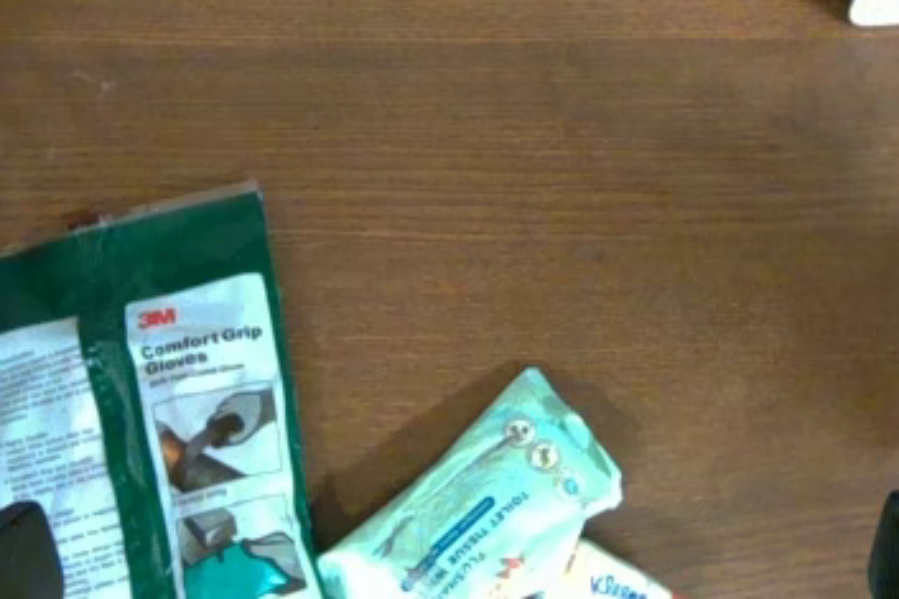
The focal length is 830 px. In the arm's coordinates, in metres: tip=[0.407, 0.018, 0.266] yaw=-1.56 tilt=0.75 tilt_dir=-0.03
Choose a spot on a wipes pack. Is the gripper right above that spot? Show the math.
Wipes pack: pixel (464, 544)
Going straight down, the gripper lands at: (439, 513)
Gap right in the picture ≈ 0.010 m
Gap up in the picture ≈ -0.011 m
Picture right, in the arm's axes = (cos(yaw), sin(yaw)) = (cos(-1.56), sin(-1.56)) = (0.011, -1.000)
Picture up, in the arm's axes = (-sin(yaw), cos(yaw)) = (1.000, 0.011)
Move = gap right × picture right + gap up × picture up = 0.010 × (0.011, -1.000) + (-0.011) × (1.000, 0.011) = (-0.011, -0.010) m
Target = tip + move = (0.407, 0.018) + (-0.011, -0.010) = (0.396, 0.008) m
Length of the move = √((-0.011)² + (-0.010)²) = 0.015 m
Lined up (within 0.02 m)? 0.015 < 0.02, so yes
